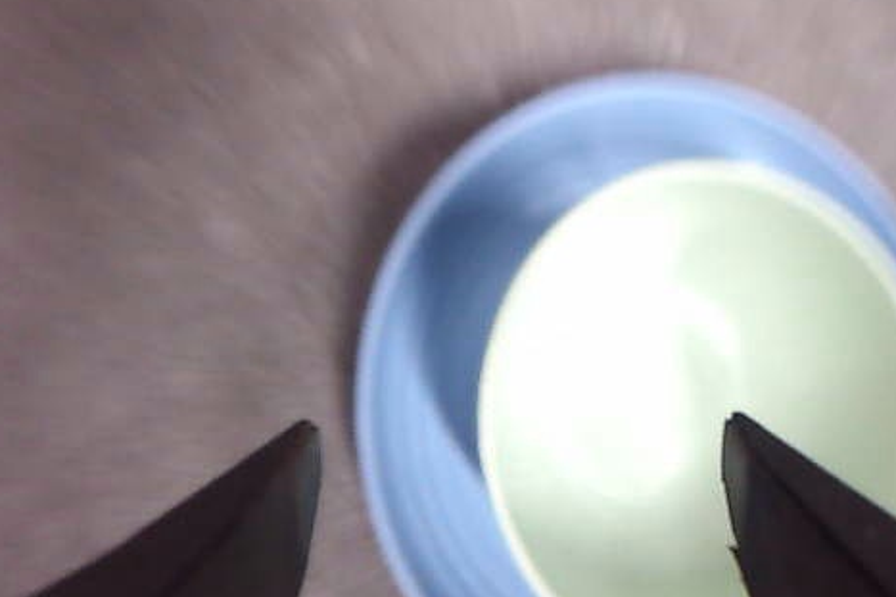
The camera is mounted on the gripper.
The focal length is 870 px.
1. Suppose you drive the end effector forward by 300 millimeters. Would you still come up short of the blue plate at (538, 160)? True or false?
False
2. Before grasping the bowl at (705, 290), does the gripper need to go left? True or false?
False
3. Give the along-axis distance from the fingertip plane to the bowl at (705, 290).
169 millimeters
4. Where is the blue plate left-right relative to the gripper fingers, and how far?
3 millimeters right
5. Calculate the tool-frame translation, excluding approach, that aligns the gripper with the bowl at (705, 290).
61 millimeters right / 53 millimeters down
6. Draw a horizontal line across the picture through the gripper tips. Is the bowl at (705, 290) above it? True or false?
True
